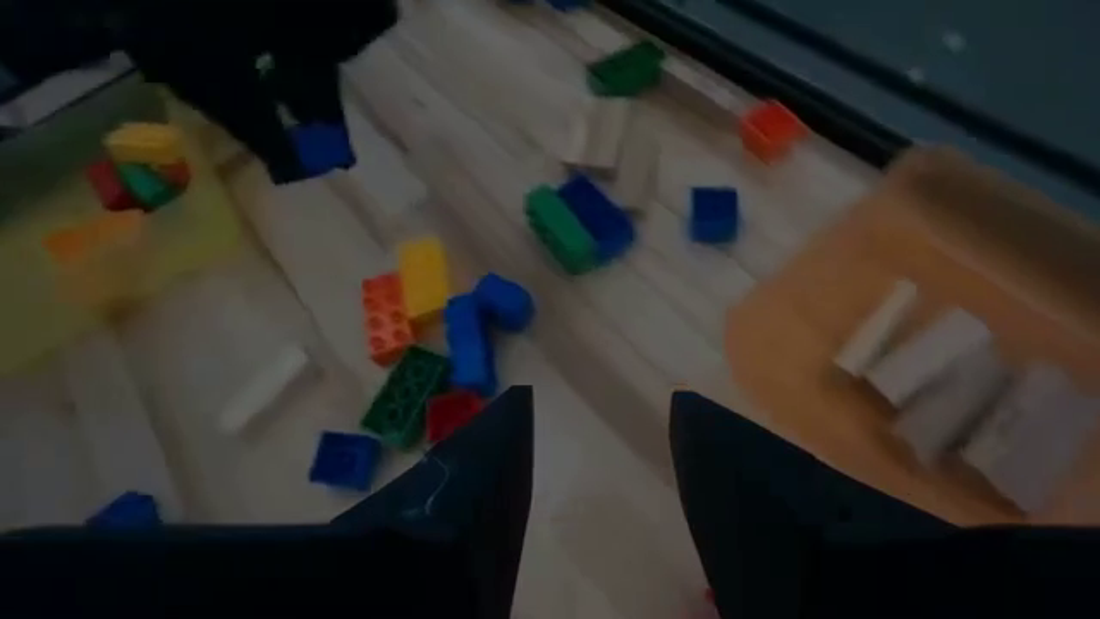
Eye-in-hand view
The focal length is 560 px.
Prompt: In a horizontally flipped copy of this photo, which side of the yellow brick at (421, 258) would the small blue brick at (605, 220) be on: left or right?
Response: left

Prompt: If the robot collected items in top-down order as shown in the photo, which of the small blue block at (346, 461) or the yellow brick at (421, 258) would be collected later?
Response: the small blue block

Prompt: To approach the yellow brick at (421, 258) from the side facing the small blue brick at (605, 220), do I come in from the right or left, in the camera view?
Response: right

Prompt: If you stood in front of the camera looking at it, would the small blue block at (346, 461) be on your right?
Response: yes

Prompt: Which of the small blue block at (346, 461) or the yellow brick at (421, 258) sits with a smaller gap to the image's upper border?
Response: the yellow brick

